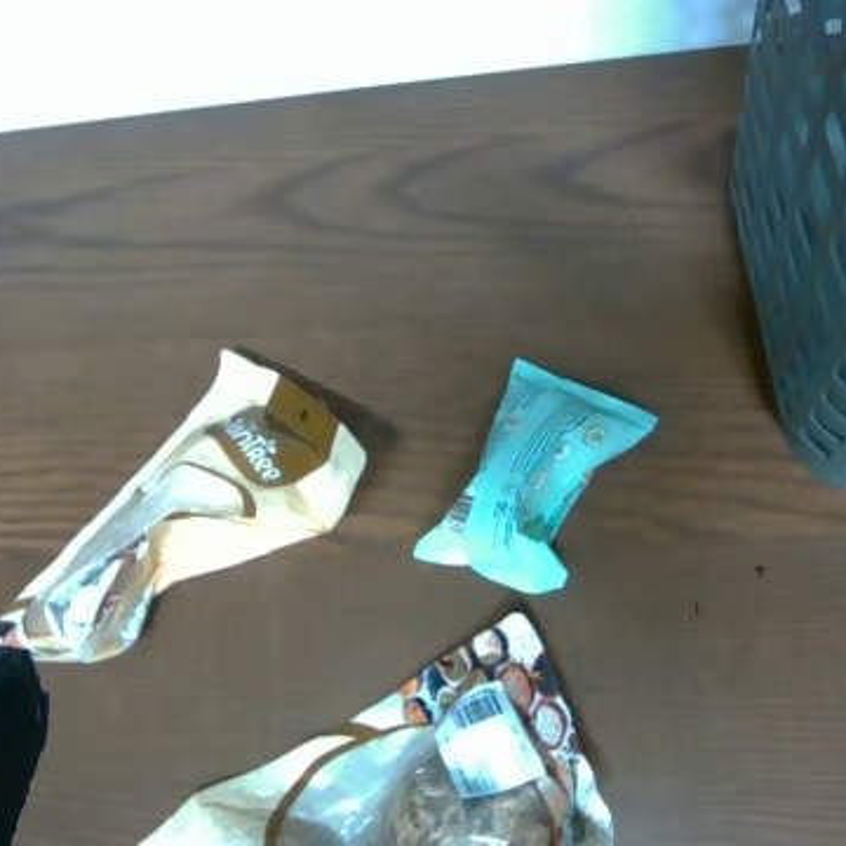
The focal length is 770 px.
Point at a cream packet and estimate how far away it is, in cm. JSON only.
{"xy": [452, 767], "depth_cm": 34.1}
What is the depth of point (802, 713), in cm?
35.6
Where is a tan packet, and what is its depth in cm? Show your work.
Position in the image: (243, 485)
Endpoints: (85, 662), (312, 399)
Apparent size = sqrt((312 - 85)^2 + (662 - 399)^2) = 347 px
True size ≈ 17.7 cm
Depth = focal length * true size / apparent size = 770 * 17.7 / 347 = 39.3 cm
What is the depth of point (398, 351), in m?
0.468
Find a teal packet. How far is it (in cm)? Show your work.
Position in the image: (567, 426)
Endpoints: (486, 577), (588, 388)
Apparent size = sqrt((588 - 486)^2 + (577 - 388)^2) = 215 px
True size ≈ 11.6 cm
Depth = focal length * true size / apparent size = 770 * 11.6 / 215 = 41.5 cm
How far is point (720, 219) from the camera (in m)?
0.472
